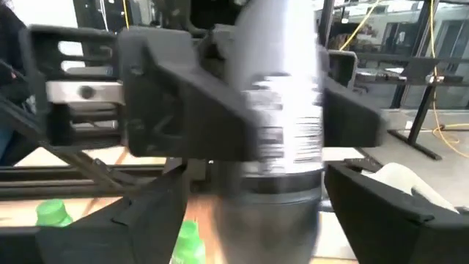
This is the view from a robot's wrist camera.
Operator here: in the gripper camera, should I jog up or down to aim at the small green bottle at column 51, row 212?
Down.
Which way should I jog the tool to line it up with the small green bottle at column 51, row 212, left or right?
Left.
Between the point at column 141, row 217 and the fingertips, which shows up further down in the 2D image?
The point at column 141, row 217.
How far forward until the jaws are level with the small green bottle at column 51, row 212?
Roughly 9.7 cm.
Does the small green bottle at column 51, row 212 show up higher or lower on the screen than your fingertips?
Lower.
